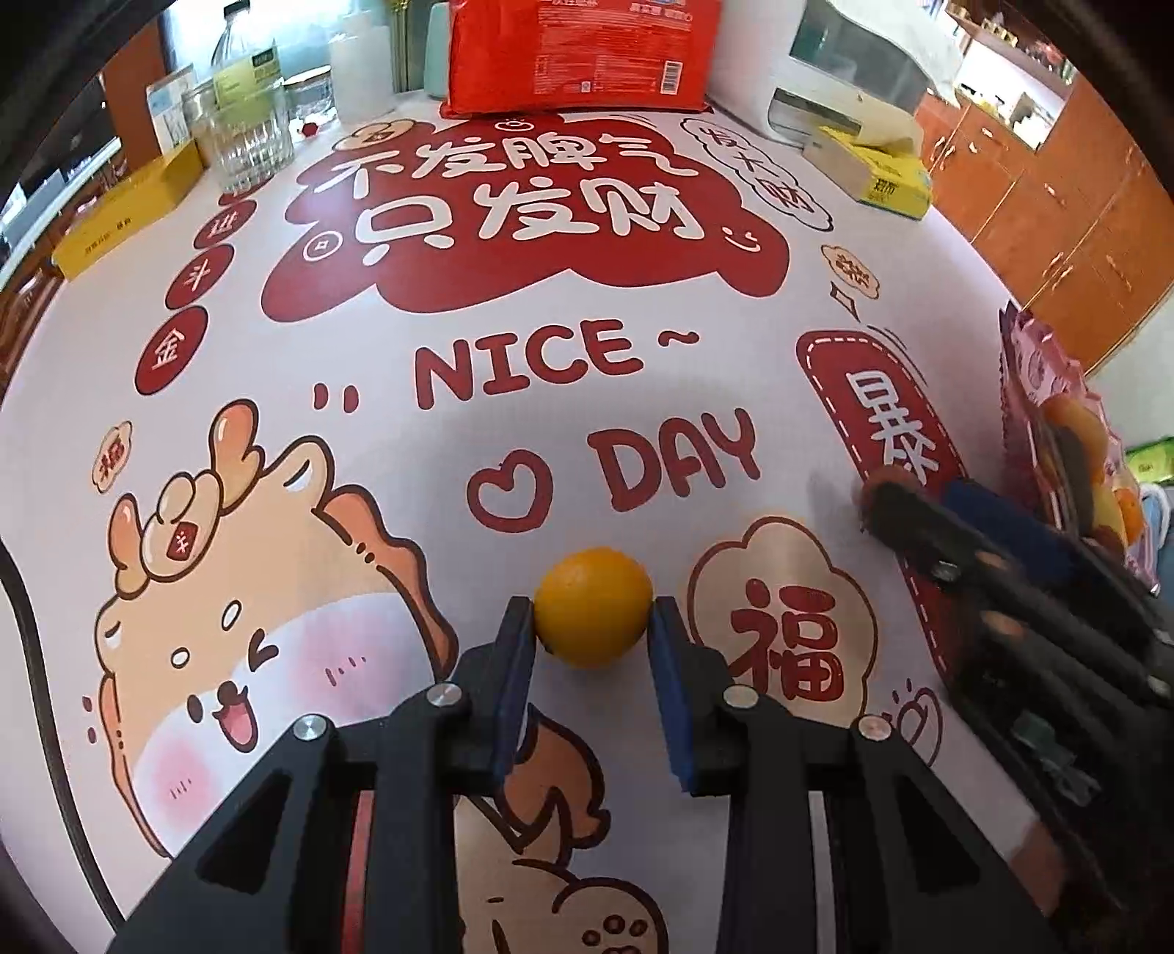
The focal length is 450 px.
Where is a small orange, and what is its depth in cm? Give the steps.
Location: (593, 601)
Edges: (562, 660), (621, 553)
Apparent size = sqrt((621 - 562)^2 + (660 - 553)^2) = 122 px
Physical size: about 3.2 cm
Distance = focal length * physical size / apparent size = 450 * 3.2 / 122 = 11.8 cm
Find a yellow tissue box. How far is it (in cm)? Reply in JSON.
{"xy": [882, 180], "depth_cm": 29.1}
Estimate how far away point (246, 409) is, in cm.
15.1
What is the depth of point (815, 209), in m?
0.287
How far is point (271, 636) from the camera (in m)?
0.120
